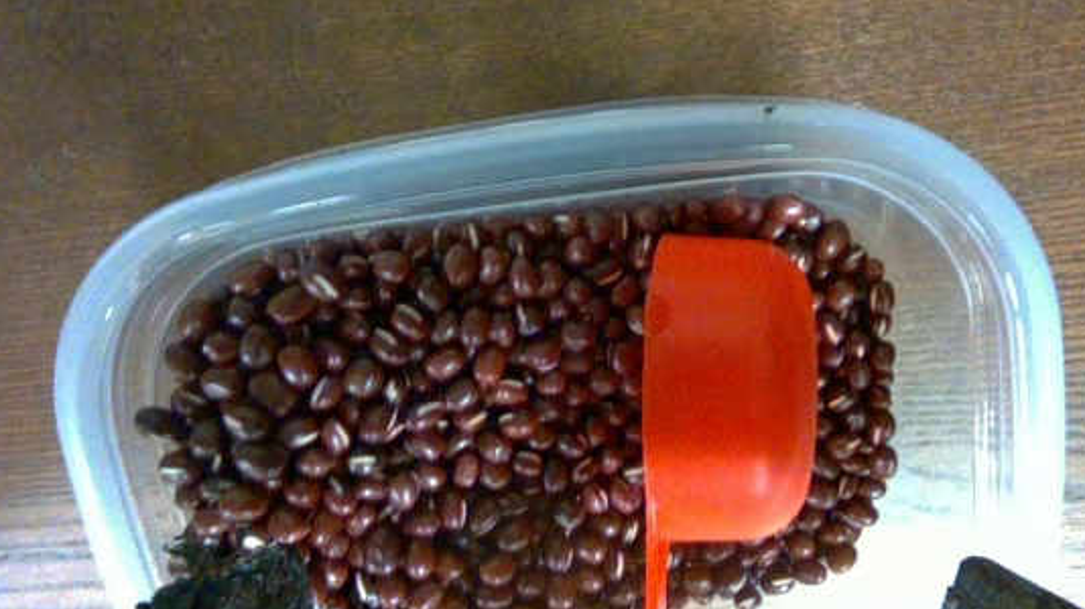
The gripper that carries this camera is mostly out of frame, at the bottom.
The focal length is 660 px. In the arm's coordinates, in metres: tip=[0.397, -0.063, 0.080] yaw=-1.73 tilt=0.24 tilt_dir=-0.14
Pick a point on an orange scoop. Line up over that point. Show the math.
Orange scoop: pixel (730, 362)
Going straight down, the gripper lands at: (637, 486)
Error right in the picture ≈ 0.014 m
Error up in the picture ≈ 0.030 m
Picture right, in the arm's axes = (cos(yaw), sin(yaw)) = (cos(-1.73), sin(-1.73)) = (-0.159, -0.987)
Picture up, in the arm's axes = (-sin(yaw), cos(yaw)) = (0.987, -0.159)
Move = error right × picture right + error up × picture up = 0.014 × (-0.159, -0.987) + 0.030 × (0.987, -0.159) = (0.027, -0.019) m
Goal = tip + move = (0.397, -0.063) + (0.027, -0.019) = (0.424, -0.082) m
Distance to move = √(0.027² + (-0.019)²) = 0.033 m
Lined up before the move (within 0.02 m)? 0.033 ≥ 0.02, so no
